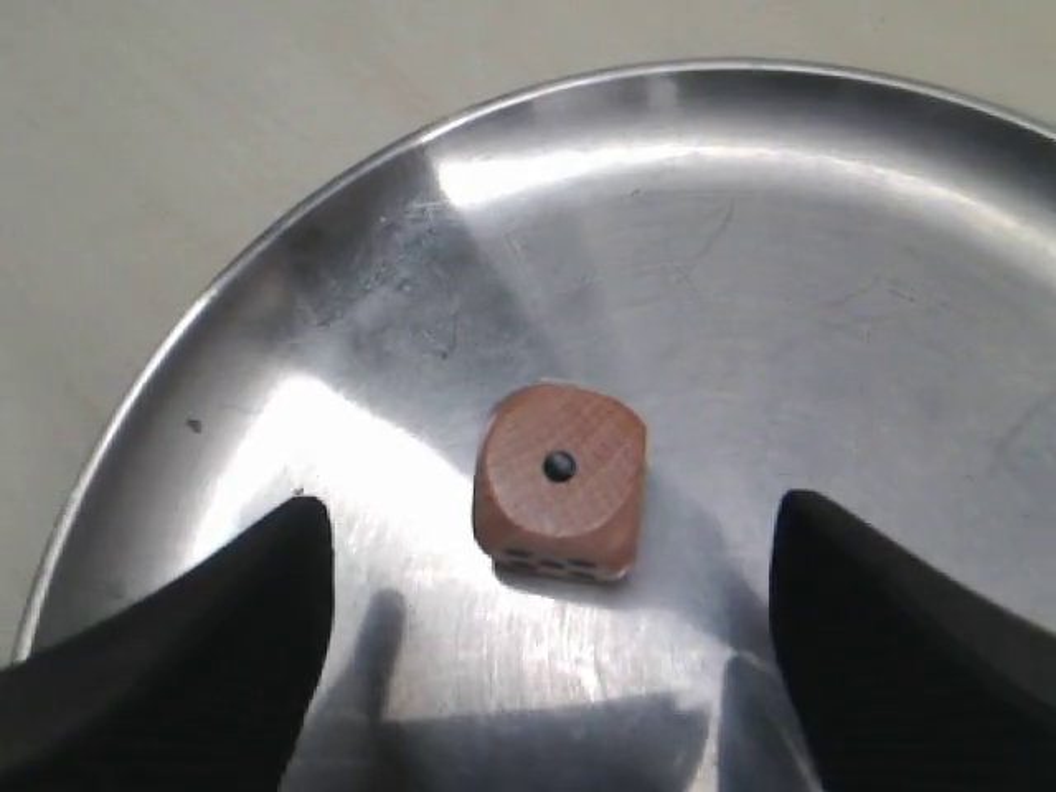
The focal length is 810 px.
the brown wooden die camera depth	0.134 m.
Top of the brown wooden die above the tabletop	0.028 m.
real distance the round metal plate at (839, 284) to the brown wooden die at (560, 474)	0.082 m.
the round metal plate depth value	0.175 m.
